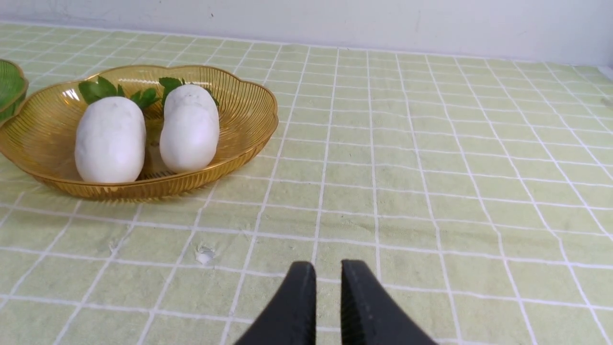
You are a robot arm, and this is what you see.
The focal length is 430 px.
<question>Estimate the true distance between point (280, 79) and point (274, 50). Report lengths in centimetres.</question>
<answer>12.0 cm</answer>
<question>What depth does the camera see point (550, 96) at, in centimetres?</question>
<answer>60.7 cm</answer>
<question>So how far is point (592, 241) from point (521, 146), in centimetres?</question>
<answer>15.5 cm</answer>
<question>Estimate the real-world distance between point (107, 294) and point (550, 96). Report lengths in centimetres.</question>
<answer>59.5 cm</answer>
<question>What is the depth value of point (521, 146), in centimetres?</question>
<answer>48.3 cm</answer>
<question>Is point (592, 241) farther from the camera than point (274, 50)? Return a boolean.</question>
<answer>false</answer>
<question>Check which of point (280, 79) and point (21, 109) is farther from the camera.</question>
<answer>point (280, 79)</answer>
